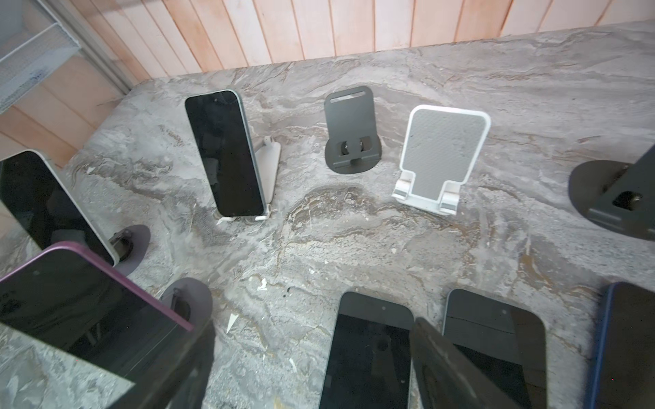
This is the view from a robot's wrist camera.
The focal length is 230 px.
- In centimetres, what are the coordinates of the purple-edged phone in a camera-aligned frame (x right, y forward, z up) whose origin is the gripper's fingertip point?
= (-17.8, 7.5, -2.1)
